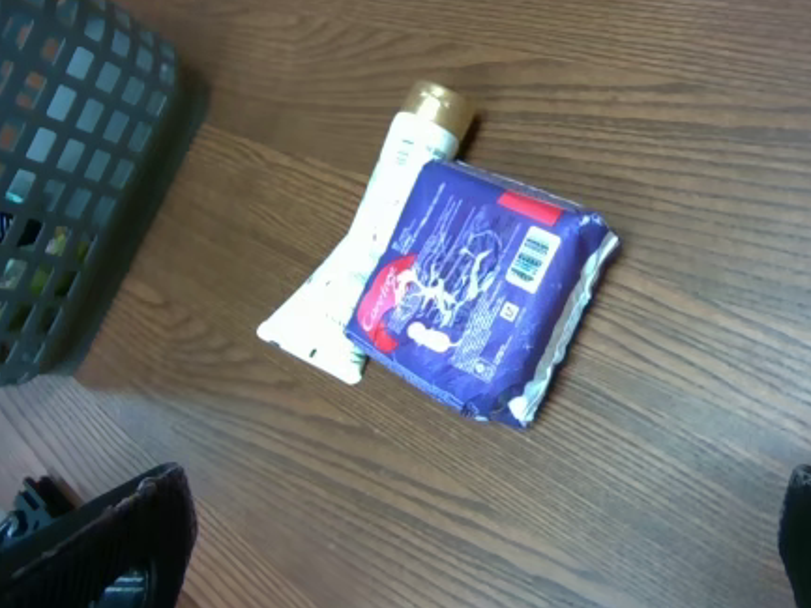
<question>Suppose a robot labels objects in order along a horizontal pass, and the white tube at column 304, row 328 gets an earlier label than the white barcode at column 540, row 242. Did it start at the left or right?</question>
<answer>left</answer>
<question>If this photo were rotated 90 degrees clockwise, would the purple packet at column 478, row 290 be above or below the white tube?</question>
<answer>below</answer>
<question>Which side of centre would the white barcode appear on in a copy of this photo wrongly mirrored left-to-right twice, right or left?</question>
<answer>right</answer>
